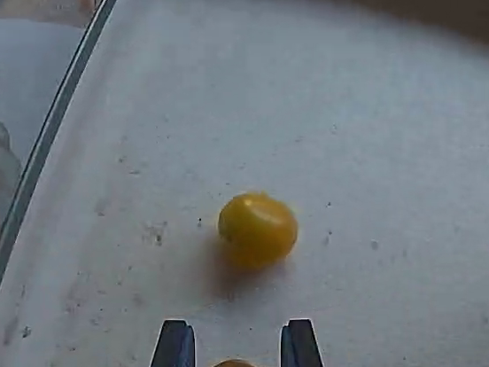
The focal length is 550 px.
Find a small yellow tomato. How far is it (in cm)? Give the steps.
Position in the image: (255, 224)
Endpoints: (244, 193), (272, 263)
Size in pixels = √((272 − 244)² + (263 − 193)²) = 75 px
Actual size ≈ 2.0 cm
Depth = focal length × actual size / size in pixels = 550 × 2.0 / 75 = 14.7 cm
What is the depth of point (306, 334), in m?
0.114
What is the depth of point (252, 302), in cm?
15.6
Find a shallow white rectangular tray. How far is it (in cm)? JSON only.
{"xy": [392, 76], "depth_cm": 18.9}
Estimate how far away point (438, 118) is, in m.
0.184
